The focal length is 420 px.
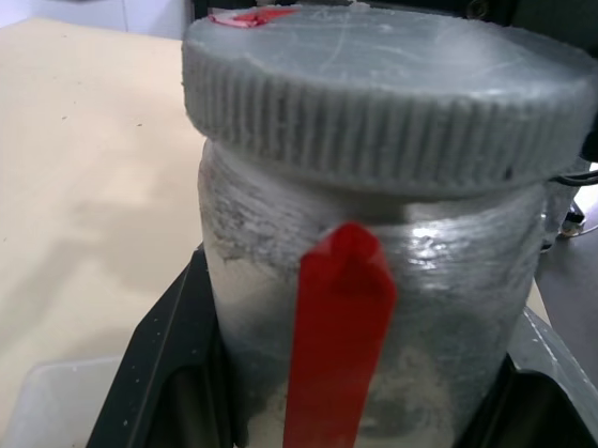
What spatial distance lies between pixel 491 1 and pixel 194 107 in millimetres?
74

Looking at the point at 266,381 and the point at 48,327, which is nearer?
the point at 266,381

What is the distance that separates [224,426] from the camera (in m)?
0.067

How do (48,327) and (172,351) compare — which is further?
(48,327)

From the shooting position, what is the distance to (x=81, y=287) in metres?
0.242

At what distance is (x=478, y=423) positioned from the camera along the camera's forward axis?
0.065 metres

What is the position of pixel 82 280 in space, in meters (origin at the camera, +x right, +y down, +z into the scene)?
(-0.126, 0.033, 0.246)

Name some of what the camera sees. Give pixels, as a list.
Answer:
- red strip (338, 352)

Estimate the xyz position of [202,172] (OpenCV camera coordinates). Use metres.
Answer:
(-0.014, -0.007, 0.061)

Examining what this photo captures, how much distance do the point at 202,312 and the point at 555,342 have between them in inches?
2.17

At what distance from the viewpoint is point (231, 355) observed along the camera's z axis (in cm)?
6.3

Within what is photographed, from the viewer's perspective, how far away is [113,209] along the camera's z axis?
30.2 cm

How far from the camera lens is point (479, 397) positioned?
6.2cm

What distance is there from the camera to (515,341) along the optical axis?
63 mm

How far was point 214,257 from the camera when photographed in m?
0.059

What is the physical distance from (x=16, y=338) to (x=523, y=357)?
0.234 meters

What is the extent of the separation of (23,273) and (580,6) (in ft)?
0.929
